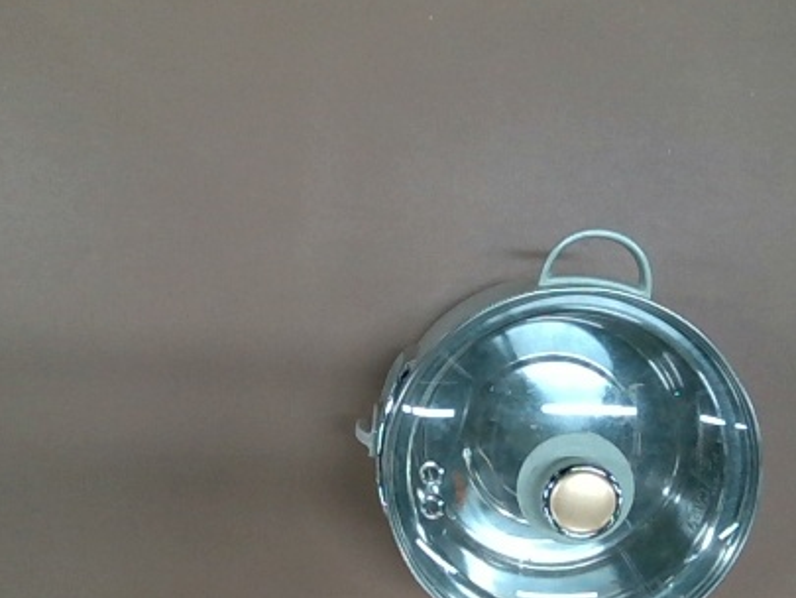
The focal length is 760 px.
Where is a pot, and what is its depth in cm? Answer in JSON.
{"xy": [563, 439], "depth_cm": 45.0}
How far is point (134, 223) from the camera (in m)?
0.600
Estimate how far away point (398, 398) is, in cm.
49.9
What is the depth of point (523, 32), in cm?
56.9
